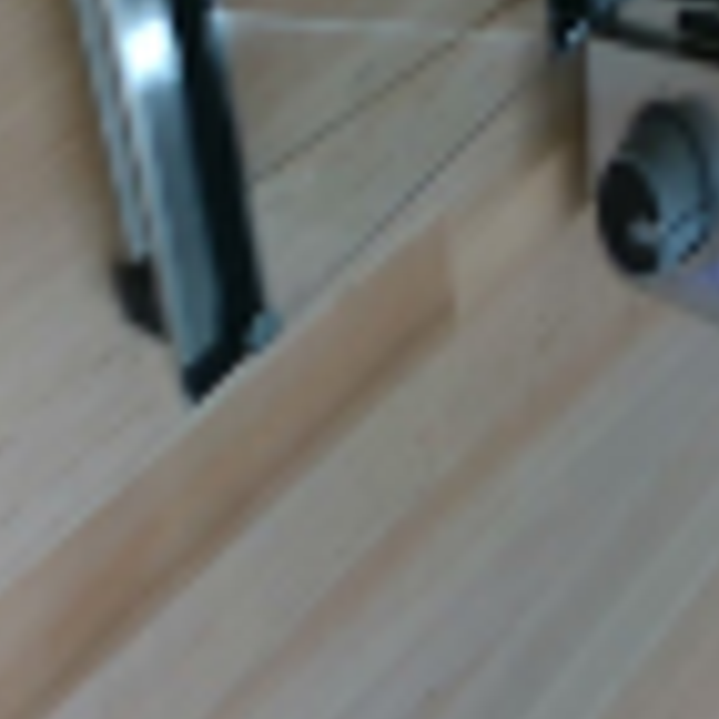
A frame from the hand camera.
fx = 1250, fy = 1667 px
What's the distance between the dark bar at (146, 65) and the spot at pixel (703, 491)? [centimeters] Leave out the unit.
35.4
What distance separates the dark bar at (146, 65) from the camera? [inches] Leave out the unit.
12.1
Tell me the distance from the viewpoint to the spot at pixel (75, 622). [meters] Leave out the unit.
0.359
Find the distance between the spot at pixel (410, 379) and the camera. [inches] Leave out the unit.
16.9
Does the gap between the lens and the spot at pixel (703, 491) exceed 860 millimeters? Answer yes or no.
no
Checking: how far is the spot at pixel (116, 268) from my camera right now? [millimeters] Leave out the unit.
346
